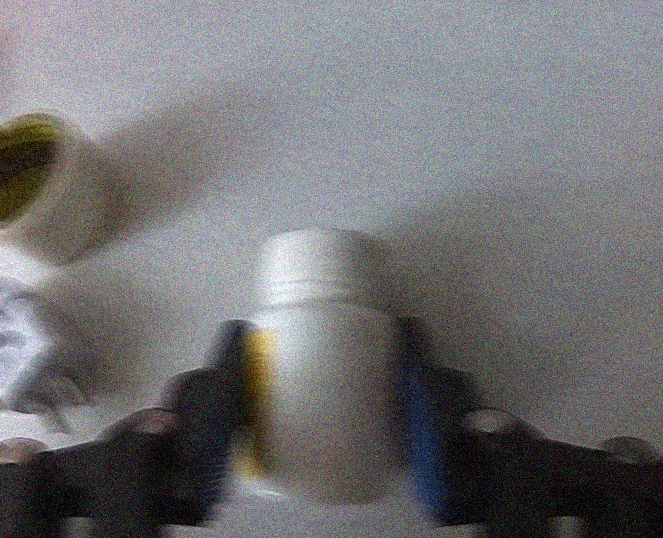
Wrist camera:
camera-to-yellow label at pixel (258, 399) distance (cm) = 10.0
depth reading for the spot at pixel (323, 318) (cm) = 10.0
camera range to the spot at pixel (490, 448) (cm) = 7.5
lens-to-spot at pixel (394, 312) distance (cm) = 12.5
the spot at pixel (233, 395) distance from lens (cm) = 9.4
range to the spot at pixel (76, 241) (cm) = 13.6
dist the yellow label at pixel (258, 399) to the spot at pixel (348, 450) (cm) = 2.3
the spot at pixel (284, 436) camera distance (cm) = 9.4
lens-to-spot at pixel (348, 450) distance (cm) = 9.3
